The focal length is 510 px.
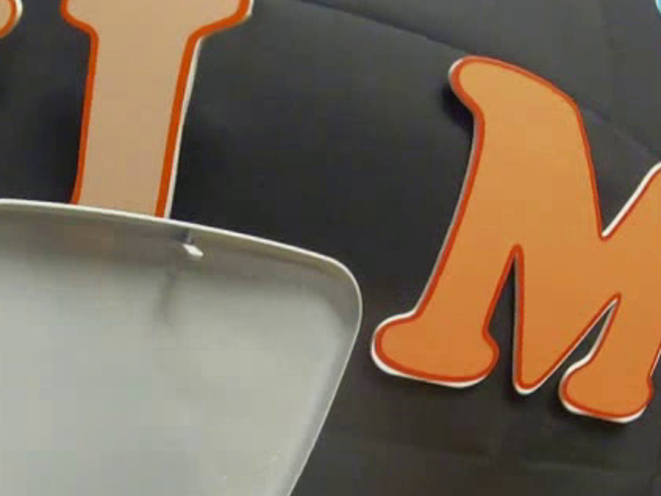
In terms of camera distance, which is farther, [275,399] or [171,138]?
[171,138]

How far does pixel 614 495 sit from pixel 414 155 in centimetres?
52.8

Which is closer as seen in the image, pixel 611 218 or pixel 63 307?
pixel 63 307

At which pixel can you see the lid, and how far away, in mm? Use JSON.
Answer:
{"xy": [116, 395], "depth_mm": 179}

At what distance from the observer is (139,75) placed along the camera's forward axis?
1.058 feet

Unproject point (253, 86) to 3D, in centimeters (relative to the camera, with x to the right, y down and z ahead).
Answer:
(-4.8, -13.9, 35.8)

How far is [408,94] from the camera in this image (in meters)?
0.387

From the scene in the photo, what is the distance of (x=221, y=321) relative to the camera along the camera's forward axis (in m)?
0.204

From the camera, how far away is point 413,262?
394mm

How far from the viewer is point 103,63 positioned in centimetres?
31.7

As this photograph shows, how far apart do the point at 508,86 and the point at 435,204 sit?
0.147 m

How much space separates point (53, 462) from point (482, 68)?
441mm

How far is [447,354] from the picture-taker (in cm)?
40.8

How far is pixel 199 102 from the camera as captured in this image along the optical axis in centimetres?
34.8

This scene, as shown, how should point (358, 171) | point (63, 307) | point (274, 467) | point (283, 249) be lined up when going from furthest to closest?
1. point (358, 171)
2. point (274, 467)
3. point (283, 249)
4. point (63, 307)

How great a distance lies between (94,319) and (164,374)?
4.4 centimetres

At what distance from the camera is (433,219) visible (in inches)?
15.56

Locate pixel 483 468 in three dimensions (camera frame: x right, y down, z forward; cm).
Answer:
(16.8, 23.5, 44.8)
